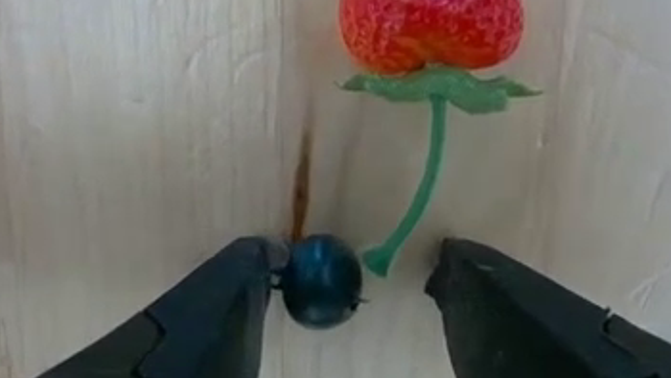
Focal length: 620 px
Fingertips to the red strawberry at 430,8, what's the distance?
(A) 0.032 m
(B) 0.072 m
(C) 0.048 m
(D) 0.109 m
(C)
